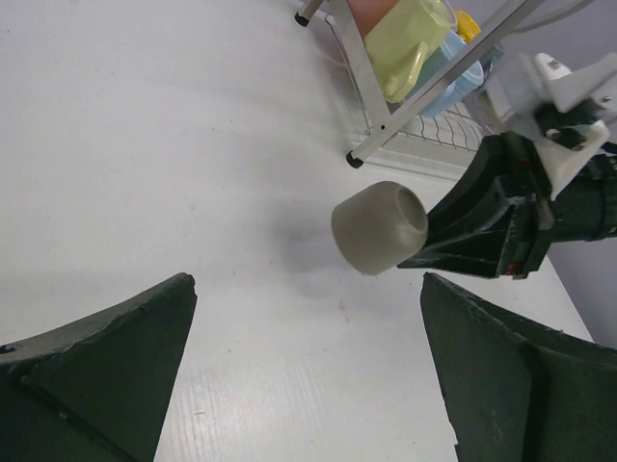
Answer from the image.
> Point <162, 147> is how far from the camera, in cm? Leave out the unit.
32.4
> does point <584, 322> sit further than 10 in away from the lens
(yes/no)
yes
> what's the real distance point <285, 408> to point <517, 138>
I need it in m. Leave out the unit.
0.251
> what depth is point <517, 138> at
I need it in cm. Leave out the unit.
24.8
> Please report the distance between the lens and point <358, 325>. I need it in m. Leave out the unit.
0.361
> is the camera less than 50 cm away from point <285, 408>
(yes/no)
yes
